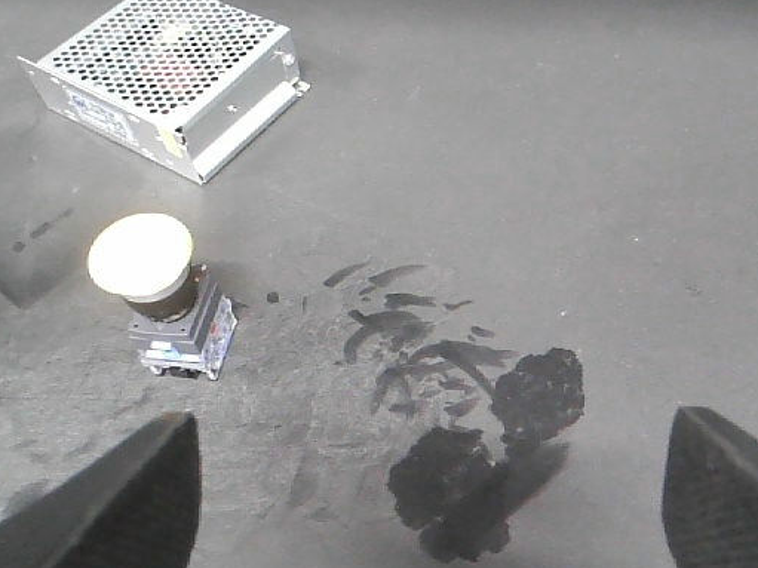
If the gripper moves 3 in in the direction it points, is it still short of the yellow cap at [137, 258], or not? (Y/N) Y
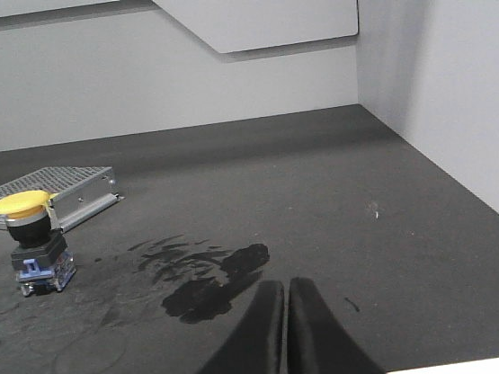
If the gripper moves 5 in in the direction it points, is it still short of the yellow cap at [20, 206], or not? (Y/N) Y
